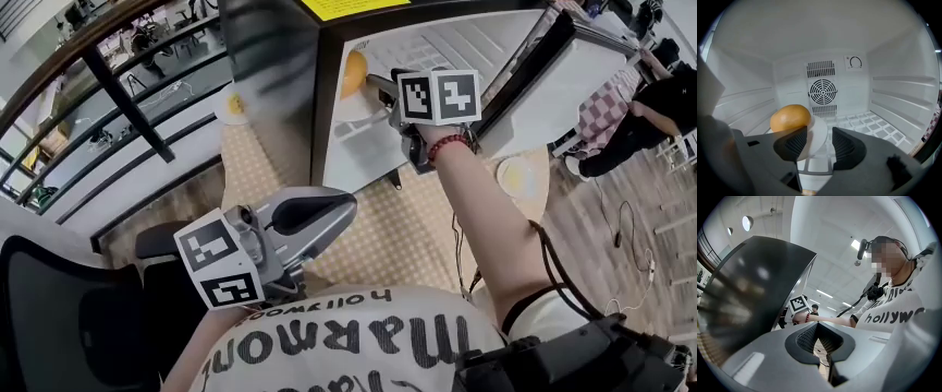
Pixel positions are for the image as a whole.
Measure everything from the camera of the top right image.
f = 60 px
Query: distance camera point (799, 77)
Answer in a sentence.
Result: I'd say 17.3 cm.
Query: please estimate depth for the fan grille at (822, 91)
Answer in a sentence.
Result: It's roughly 17.7 cm from the lens.
Query: Where along the depth axis is point (840, 93), counting from the camera? Tell me briefly.
Result: Roughly 18.1 cm.
Query: Estimate how far the fan grille at (822, 91) lies from point (799, 77) in the physical scene. Tell me briefly.
Result: Around 8.7 cm.
